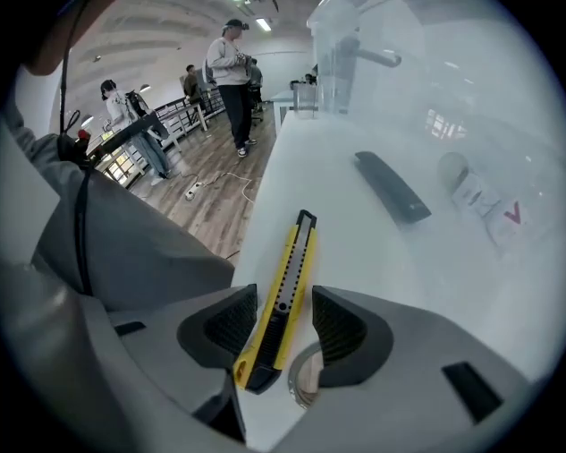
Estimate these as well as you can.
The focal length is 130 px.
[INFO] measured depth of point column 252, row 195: 117.8 centimetres
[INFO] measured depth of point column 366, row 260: 11.8 centimetres
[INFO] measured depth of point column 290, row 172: 19.8 centimetres
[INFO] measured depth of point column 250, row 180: 130.0 centimetres
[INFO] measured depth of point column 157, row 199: 126.5 centimetres
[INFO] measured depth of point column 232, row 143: 183.5 centimetres
